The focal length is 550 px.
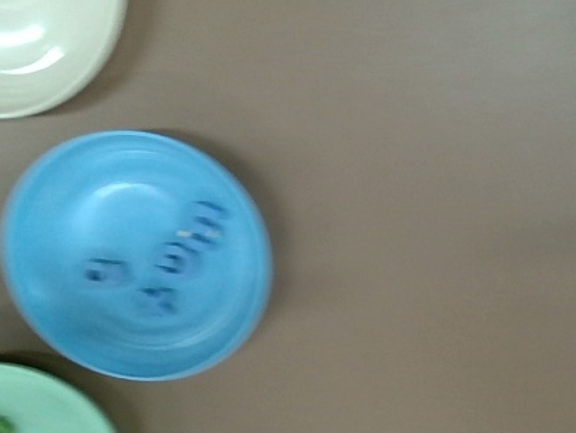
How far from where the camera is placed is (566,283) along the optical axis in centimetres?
43.0

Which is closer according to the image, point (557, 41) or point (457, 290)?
point (557, 41)

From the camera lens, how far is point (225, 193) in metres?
0.425

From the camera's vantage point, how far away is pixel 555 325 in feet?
1.439

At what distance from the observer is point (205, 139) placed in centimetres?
42.9

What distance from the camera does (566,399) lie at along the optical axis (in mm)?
453

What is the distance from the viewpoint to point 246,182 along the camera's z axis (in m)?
0.433

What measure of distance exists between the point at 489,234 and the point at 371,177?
107 mm

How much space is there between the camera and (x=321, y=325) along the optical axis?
1.494 ft

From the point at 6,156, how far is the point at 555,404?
502 millimetres

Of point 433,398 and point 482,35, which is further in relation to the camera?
point 433,398

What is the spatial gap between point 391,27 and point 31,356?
0.400 metres

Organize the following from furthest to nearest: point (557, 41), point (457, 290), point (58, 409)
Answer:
point (58, 409)
point (457, 290)
point (557, 41)

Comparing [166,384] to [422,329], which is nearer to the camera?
[422,329]

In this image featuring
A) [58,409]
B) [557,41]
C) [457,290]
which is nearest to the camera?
[557,41]

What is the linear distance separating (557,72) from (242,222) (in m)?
0.266

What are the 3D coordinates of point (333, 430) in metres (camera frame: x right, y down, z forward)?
(0.041, 0.193, 0.478)

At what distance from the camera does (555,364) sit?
1.464ft

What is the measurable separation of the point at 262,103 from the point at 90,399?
0.979 feet

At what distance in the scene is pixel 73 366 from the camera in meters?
0.482

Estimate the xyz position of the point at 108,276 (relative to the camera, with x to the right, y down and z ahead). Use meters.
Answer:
(-0.142, 0.048, 0.450)

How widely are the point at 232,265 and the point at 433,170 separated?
0.176 metres

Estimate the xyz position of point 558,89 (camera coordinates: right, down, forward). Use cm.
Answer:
(20.6, -9.7, 39.8)
